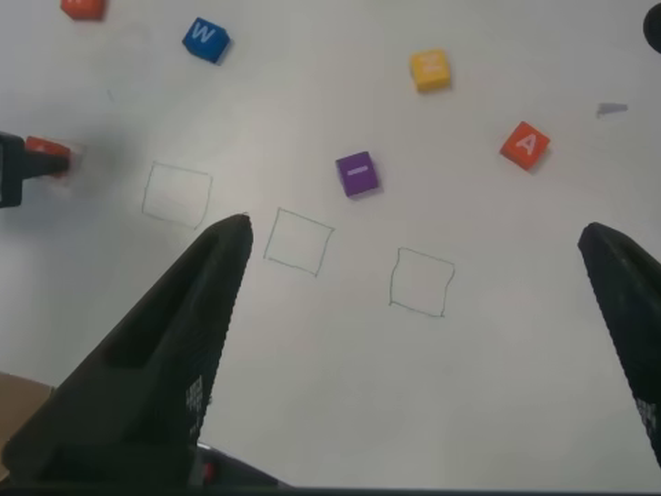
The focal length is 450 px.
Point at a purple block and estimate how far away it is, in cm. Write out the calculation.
Position in the image: (358, 174)
Opposite edges: (352, 156), (363, 192)
Span in pixels = sqrt((363 - 352)^2 + (192 - 156)^2) = 38 px
Physical span ≈ 3.2 cm
Depth = focal length * physical span / span in pixels = 450 * 3.2 / 38 = 37.9 cm
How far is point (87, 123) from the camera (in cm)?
40.8
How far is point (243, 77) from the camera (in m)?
0.41
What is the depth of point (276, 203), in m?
0.39
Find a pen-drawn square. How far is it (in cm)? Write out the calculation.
Position in the image: (299, 234)
Opposite edges: (271, 232), (323, 251)
Span in pixels = sqrt((323 - 271)^2 + (251 - 232)^2) = 55 px
Physical span ≈ 4.8 cm
Depth = focal length * physical span / span in pixels = 450 * 4.8 / 55 = 39.3 cm
